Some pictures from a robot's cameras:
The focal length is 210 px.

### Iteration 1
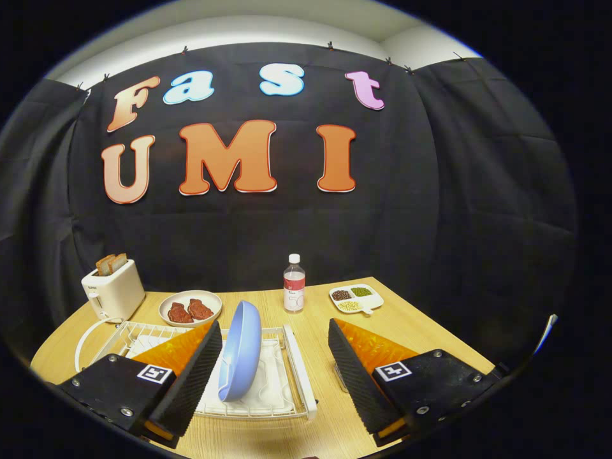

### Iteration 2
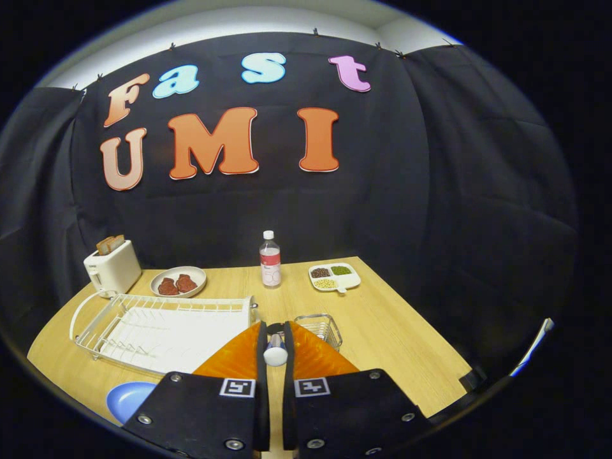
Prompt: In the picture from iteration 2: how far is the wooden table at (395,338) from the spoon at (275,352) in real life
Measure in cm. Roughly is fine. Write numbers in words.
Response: forty-one centimetres

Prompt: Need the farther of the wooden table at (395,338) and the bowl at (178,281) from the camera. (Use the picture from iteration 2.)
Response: the bowl

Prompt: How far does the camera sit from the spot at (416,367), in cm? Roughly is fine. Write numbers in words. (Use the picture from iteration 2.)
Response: twenty-seven centimetres

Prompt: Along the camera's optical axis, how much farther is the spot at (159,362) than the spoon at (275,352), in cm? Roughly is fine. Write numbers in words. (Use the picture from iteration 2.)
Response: sixteen centimetres

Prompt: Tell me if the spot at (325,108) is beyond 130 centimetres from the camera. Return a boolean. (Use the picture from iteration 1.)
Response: false

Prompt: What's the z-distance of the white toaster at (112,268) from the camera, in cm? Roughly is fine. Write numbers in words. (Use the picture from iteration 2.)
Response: forty-one centimetres

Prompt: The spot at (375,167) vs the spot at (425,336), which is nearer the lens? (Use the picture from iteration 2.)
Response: the spot at (425,336)

